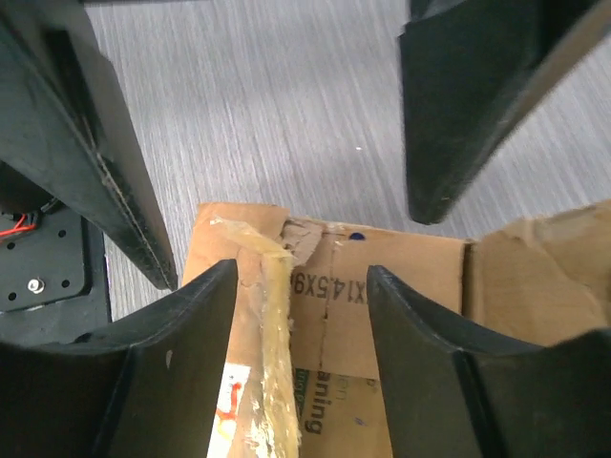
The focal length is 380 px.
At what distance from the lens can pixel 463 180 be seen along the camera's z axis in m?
0.113

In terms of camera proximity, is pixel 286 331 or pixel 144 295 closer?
pixel 286 331

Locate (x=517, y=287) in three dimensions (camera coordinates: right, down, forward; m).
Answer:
(0.088, 0.025, 0.155)

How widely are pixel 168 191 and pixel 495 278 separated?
0.245 m

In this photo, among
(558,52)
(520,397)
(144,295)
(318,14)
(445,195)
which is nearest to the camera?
(520,397)

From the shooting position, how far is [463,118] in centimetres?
10.2

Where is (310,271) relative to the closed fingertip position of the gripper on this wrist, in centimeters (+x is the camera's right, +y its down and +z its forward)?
(0.5, 0.4, 4.1)

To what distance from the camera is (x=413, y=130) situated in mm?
125

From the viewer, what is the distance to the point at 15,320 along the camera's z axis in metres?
0.278

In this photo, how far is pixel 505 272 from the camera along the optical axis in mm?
163

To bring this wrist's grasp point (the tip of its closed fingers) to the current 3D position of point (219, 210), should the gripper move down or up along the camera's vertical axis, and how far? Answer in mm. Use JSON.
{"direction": "up", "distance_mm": 27}

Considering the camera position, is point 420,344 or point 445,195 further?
point 445,195

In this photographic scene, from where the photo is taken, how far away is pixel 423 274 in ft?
0.612

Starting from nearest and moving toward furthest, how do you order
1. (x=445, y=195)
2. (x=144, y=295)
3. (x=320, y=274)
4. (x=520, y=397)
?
(x=520, y=397) → (x=445, y=195) → (x=320, y=274) → (x=144, y=295)

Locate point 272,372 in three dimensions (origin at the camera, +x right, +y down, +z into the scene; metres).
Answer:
(-0.015, 0.064, 0.164)

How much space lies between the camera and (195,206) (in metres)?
0.300

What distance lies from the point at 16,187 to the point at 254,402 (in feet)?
0.753

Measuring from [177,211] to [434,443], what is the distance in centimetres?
26.4

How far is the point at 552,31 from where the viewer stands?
0.249 feet

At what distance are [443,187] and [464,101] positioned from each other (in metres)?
0.027

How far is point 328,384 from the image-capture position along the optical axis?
0.666 ft

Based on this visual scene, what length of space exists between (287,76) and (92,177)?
284mm

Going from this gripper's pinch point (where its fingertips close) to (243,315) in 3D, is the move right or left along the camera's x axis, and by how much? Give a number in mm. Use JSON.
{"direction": "left", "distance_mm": 27}

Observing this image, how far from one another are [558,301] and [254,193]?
0.220 m

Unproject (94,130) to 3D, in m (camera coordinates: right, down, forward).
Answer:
(-0.042, -0.019, 0.073)

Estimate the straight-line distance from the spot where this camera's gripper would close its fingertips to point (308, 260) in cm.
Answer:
4.2

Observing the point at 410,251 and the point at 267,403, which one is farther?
the point at 410,251
